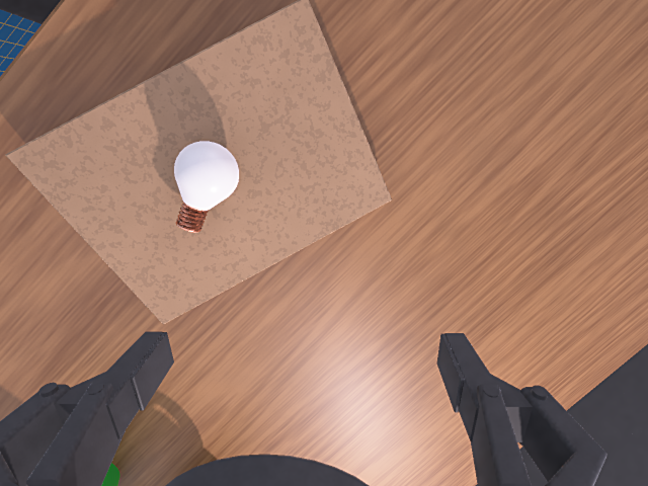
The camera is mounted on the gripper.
Estimate the distance from the camera to the box near (241, 108). Round it.
~19 cm
Now find how far point (570, 90) is from point (108, 222). Round it.
~32 cm
In three-dimensional space, how far apart are the bulb near (204, 181) and the box near (241, 108)? Round it.
~5 cm
